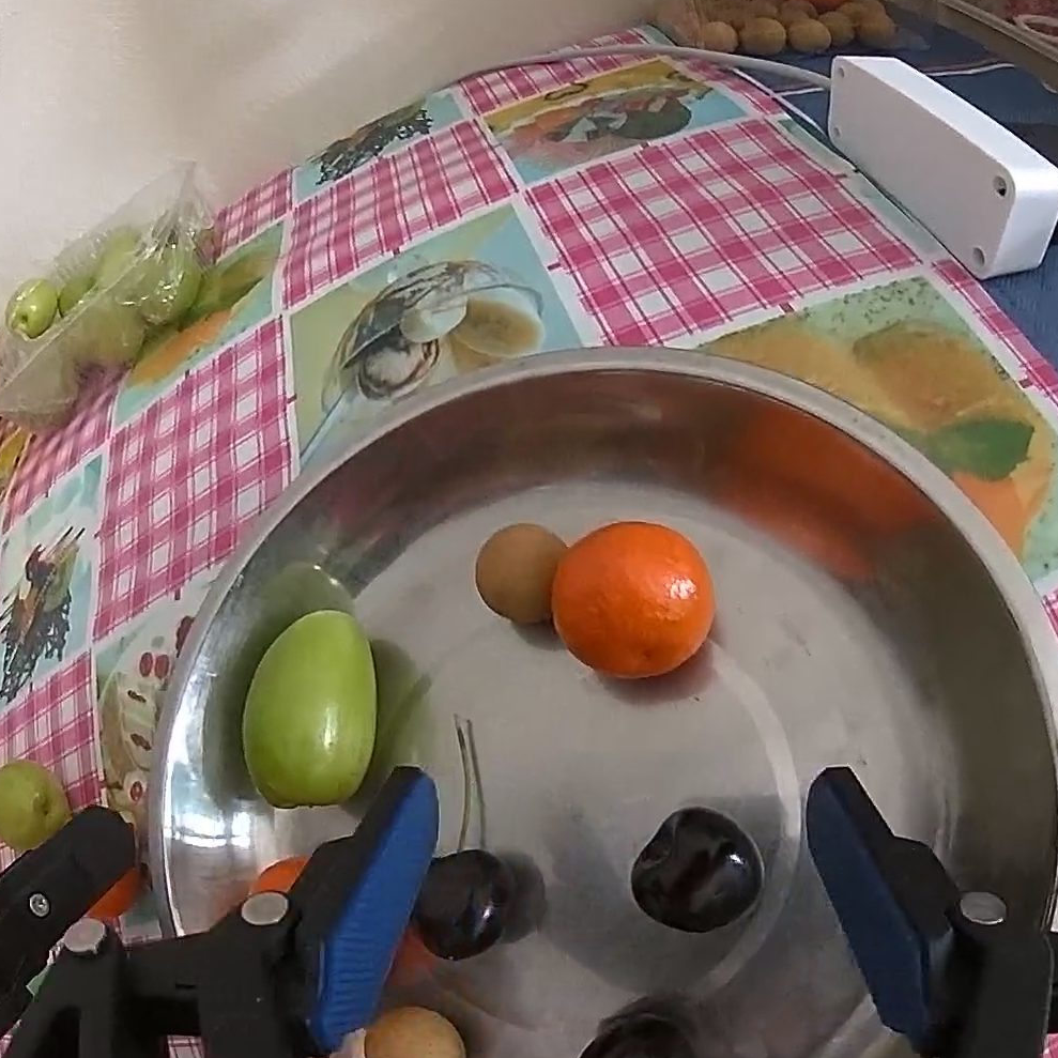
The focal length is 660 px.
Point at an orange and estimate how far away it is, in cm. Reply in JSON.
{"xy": [629, 594], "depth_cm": 14.0}
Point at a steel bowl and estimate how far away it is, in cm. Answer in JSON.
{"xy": [878, 638], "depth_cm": 15.1}
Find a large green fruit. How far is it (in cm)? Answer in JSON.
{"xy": [308, 724], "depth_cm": 14.7}
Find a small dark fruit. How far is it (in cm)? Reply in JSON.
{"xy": [469, 889], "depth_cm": 13.7}
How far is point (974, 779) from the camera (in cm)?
13.0
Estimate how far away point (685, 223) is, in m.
0.223
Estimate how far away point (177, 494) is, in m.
0.234
